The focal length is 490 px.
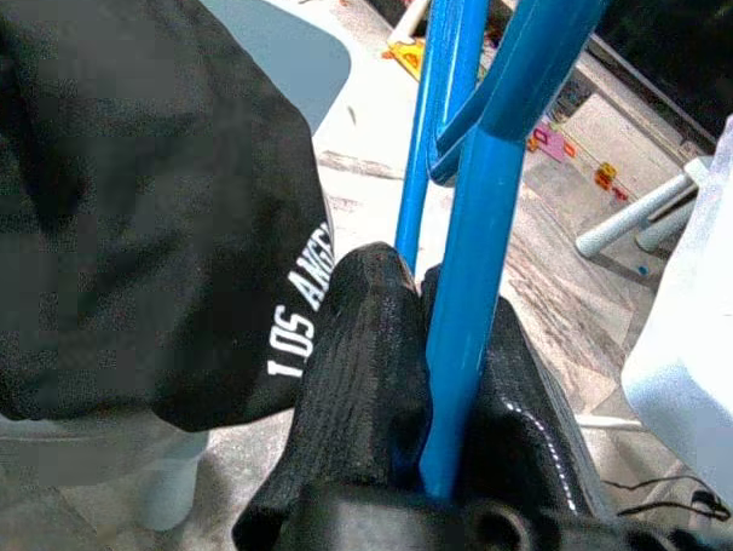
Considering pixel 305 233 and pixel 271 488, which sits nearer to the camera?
pixel 271 488

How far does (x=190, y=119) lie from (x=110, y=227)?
6.7cm

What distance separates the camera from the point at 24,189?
208 millimetres

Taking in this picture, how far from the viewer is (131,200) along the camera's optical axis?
211 millimetres

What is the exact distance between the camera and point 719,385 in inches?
9.17

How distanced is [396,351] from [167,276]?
6.73 inches

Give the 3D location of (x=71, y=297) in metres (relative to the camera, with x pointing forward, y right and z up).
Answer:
(0.199, -0.118, -0.009)

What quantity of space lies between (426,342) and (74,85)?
8.46 inches

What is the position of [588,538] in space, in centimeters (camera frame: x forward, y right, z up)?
(6.3, 2.8, -3.3)

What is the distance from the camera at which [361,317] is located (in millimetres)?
67

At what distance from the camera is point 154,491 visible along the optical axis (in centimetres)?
62.0

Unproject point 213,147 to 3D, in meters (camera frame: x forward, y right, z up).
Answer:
(0.243, -0.075, 0.063)

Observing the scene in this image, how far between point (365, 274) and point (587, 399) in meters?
1.354

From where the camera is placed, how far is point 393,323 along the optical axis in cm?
6.6

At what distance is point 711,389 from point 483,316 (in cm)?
23.0

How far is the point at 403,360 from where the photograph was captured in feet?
0.204

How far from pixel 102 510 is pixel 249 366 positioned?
2.008 ft

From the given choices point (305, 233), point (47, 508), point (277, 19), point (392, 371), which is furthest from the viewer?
point (47, 508)

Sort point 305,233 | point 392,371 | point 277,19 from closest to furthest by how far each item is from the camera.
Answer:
point 392,371 < point 305,233 < point 277,19

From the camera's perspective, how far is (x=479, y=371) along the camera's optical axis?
2.52 inches

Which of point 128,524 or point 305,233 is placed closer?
point 305,233

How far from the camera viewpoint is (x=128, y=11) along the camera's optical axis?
0.256 m

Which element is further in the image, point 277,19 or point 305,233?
point 277,19
